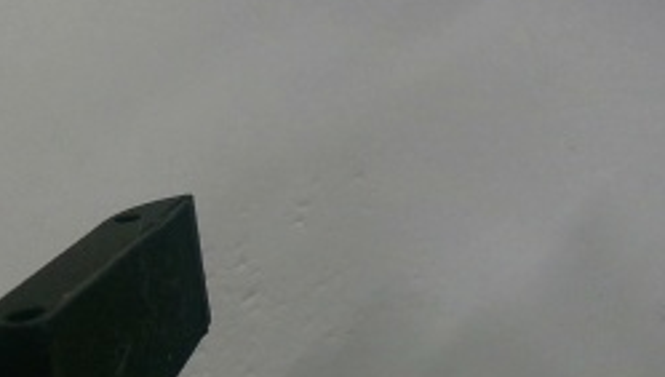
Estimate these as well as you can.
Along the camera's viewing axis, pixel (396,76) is 0.171 m out.
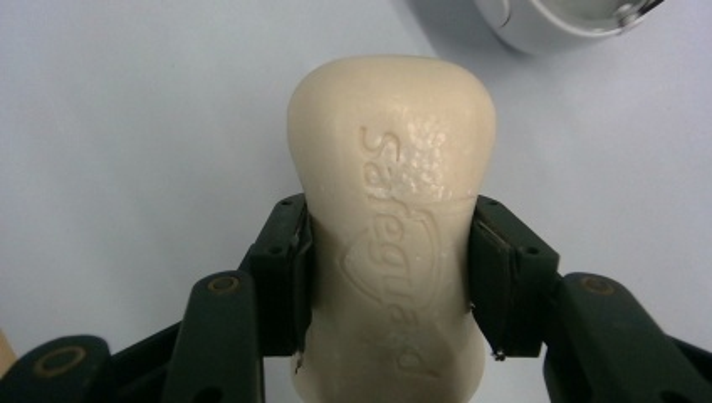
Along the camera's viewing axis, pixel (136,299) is 0.173 m out.
